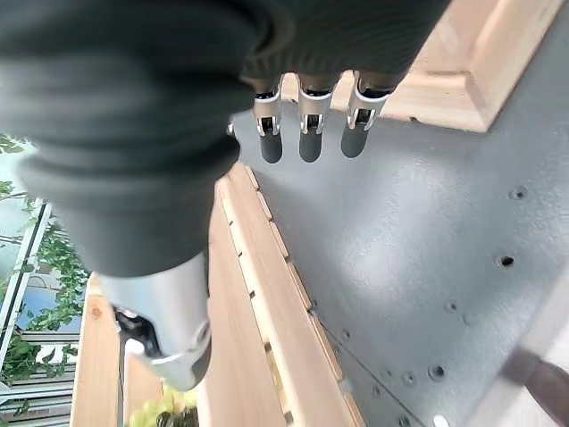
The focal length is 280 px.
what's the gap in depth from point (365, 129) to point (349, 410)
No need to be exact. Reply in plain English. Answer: The extra depth of point (349, 410) over point (365, 129) is 8 cm.
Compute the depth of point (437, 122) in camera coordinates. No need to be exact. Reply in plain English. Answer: From the lens, point (437, 122) is about 26 cm away.
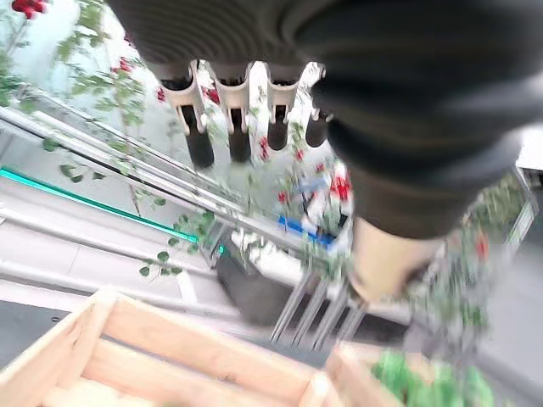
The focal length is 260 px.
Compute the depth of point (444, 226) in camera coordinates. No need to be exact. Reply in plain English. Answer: From the lens, point (444, 226) is about 8 cm away.
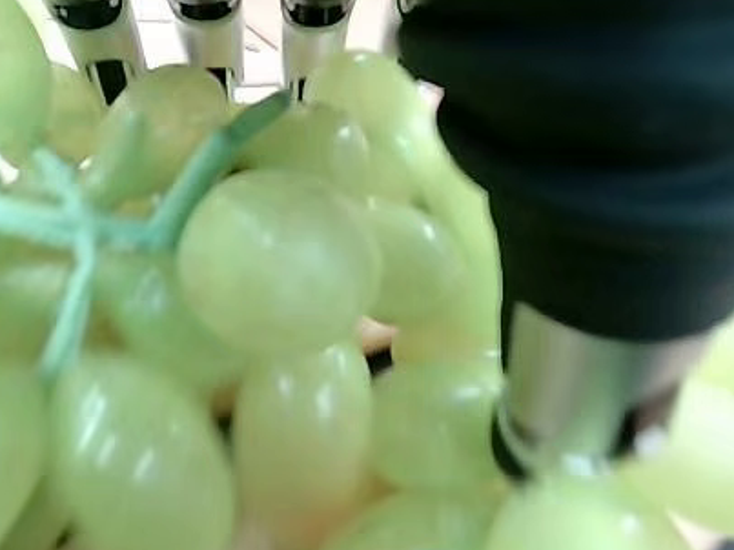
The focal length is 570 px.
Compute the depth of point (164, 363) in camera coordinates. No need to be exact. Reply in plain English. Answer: From the lens, point (164, 363) is about 9 cm away.
